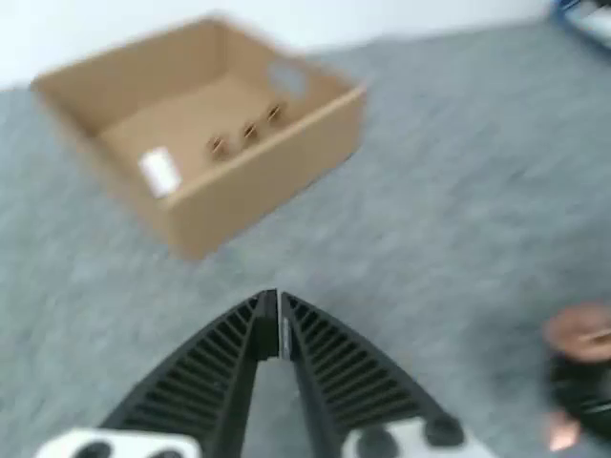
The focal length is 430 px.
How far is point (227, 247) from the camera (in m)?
0.315
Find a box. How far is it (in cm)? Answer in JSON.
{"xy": [249, 121], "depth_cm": 41.4}
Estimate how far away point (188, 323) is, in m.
0.274
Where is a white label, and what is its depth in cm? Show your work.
Location: (158, 166)
Opposite edges: (146, 179), (174, 165)
Size in the image = sqrt((174 - 146)^2 + (179 - 165)^2) = 31 px
Physical size ≈ 2.5 cm
Distance = focal length * physical size / size in the image = 430 * 2.5 / 31 = 34.7 cm
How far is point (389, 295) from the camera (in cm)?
29.4
